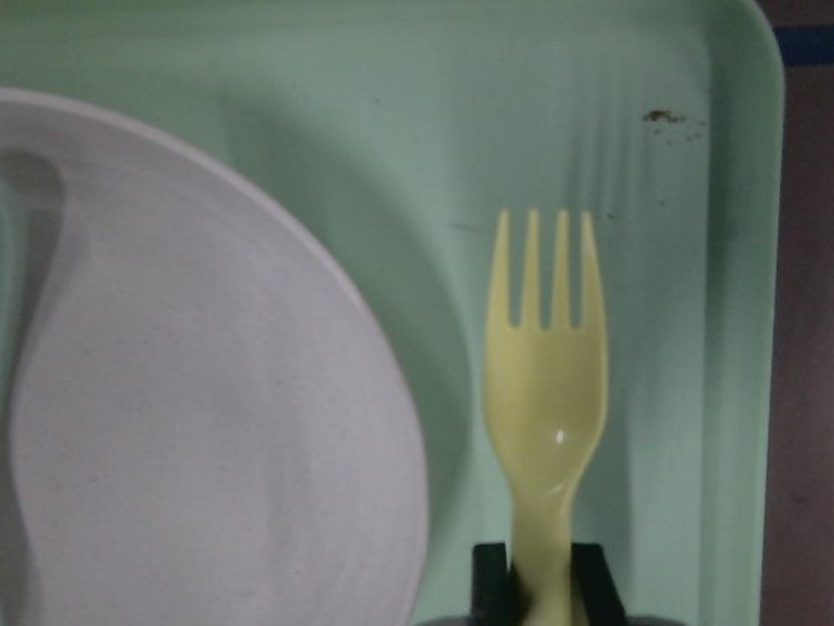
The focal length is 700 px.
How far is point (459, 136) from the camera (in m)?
0.184
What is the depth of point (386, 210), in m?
0.186
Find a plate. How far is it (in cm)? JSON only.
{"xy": [216, 460], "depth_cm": 19.3}
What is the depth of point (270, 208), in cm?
15.9
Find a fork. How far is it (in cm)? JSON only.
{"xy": [545, 373], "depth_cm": 15.7}
